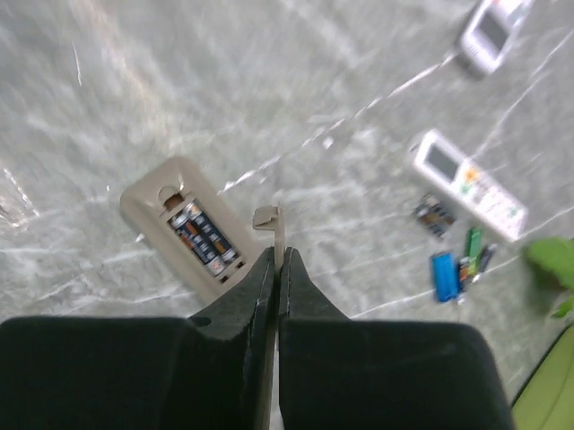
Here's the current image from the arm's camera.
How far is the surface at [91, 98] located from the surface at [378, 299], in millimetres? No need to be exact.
About 251 millimetres
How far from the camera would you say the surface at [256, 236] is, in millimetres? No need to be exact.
About 247 millimetres
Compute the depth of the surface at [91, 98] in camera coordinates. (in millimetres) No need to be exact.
About 203 millimetres
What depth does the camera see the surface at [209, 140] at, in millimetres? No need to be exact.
About 232 millimetres
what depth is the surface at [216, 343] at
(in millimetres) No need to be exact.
About 43 millimetres
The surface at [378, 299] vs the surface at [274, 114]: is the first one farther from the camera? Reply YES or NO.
YES
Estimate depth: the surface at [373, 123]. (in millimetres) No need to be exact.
About 289 millimetres
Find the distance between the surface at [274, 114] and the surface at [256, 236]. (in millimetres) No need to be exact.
About 88 millimetres
